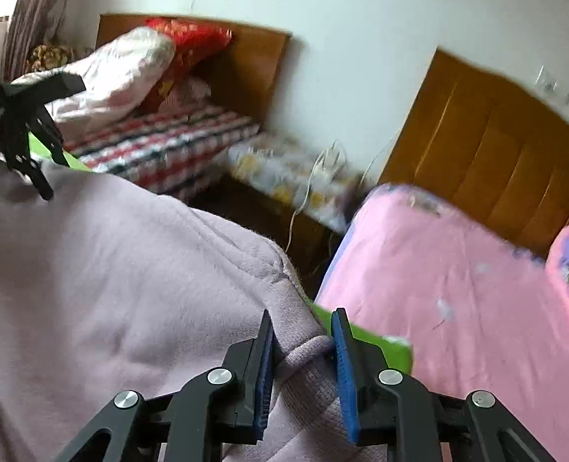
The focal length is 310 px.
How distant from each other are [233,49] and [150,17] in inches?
26.24

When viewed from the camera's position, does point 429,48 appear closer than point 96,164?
No

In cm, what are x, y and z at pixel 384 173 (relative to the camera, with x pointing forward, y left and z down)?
(116.2, -39.4, -23.3)

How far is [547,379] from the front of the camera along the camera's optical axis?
1.346 ft

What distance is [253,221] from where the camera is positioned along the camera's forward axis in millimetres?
1209

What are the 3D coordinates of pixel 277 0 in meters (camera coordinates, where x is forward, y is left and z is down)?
(1.133, 0.052, -1.079)

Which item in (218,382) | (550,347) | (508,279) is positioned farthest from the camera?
(508,279)

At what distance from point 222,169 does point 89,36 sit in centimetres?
169.4

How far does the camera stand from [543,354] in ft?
1.558

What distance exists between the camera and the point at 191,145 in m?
1.015

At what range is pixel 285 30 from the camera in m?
1.195

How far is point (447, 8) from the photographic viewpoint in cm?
87.9

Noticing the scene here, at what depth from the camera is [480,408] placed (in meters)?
0.057

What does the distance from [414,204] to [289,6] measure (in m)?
1.053

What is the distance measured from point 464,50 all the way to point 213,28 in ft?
3.750

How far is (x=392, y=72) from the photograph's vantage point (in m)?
1.108

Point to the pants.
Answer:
(102, 313)

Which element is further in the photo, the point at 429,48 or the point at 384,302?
the point at 429,48
